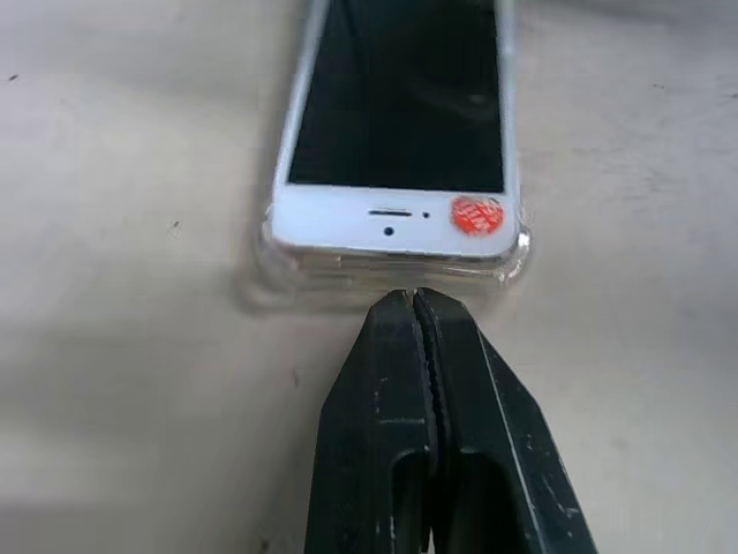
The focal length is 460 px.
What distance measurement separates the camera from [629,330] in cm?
10.1

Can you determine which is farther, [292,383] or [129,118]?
[129,118]

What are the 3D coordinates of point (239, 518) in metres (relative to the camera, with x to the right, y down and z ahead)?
(-0.023, 0.043, 0.082)

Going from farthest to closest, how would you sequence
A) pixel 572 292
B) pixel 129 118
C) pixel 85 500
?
pixel 129 118 > pixel 572 292 > pixel 85 500

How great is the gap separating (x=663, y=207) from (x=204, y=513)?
5.03 inches

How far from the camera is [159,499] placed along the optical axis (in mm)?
83

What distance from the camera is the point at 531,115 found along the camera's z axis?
0.422ft

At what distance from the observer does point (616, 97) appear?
0.445ft

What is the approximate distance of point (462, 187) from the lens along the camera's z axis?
10.9 cm

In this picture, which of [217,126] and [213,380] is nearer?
[213,380]

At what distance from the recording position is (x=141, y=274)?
0.10 metres

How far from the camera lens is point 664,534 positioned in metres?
0.08

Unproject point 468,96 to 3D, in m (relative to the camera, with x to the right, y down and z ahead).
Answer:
(0.027, -0.050, 0.124)

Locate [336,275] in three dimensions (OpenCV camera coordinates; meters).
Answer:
(-0.008, -0.001, 0.104)

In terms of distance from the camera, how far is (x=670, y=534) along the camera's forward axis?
0.08 metres

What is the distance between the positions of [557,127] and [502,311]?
0.202ft

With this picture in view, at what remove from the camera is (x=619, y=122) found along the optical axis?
0.429ft

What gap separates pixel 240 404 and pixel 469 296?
0.06 meters

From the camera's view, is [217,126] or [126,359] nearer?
[126,359]

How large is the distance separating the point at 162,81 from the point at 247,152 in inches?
1.57

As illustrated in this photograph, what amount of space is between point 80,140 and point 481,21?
0.394ft

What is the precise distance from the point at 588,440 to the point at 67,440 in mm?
102

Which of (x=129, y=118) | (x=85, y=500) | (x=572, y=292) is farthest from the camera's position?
(x=129, y=118)
